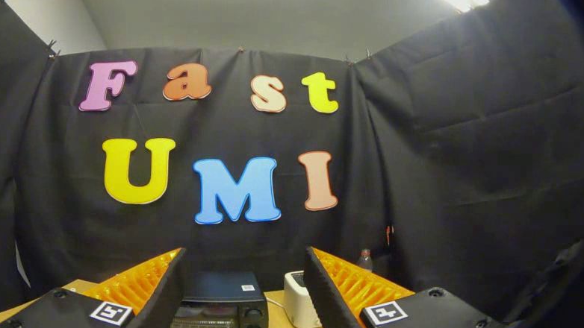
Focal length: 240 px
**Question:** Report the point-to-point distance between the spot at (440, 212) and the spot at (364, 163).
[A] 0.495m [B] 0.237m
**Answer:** A

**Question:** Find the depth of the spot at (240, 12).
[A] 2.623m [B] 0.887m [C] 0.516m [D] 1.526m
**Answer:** D

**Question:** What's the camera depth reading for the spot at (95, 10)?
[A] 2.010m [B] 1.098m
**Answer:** B

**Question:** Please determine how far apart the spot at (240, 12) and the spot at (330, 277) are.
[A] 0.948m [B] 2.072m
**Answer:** B

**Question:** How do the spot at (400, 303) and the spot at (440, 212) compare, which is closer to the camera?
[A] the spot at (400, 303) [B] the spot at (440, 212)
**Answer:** A

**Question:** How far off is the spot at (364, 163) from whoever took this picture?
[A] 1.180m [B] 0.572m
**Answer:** A

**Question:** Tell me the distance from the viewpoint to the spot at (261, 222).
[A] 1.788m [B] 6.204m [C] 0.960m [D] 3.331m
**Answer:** C

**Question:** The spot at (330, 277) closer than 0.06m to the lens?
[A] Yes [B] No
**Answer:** B

